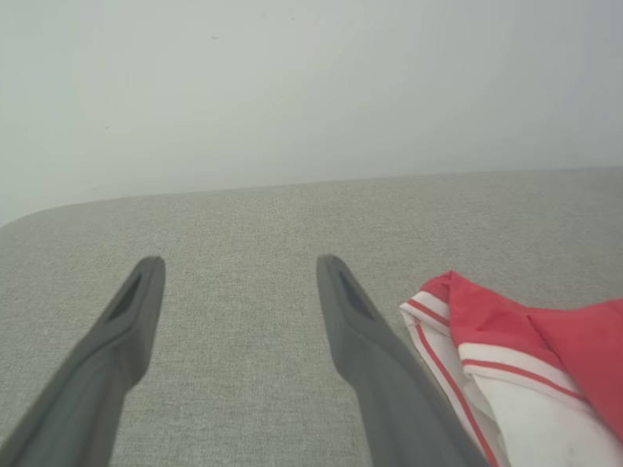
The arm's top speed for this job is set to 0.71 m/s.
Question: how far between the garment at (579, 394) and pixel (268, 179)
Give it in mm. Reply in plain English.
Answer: The segment joining the garment at (579, 394) and pixel (268, 179) has a length of 561 mm.

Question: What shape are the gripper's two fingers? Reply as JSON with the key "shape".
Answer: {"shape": "long and tapered, with rounded tips"}

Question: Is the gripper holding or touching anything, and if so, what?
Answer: The gripper doesn't appear to be holding anything, as the space between its fingers is empty.

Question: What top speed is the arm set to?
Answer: The arm's top speed is set to 0.71 m/s.

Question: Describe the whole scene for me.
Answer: Two dark grey gripper fingers reach over a flat, grey, fabric-like surface, with a plain pale wall behind it. A piece of red and white cloth with striped edging lies at the right, partly out of view. The rest of the surface is bare.

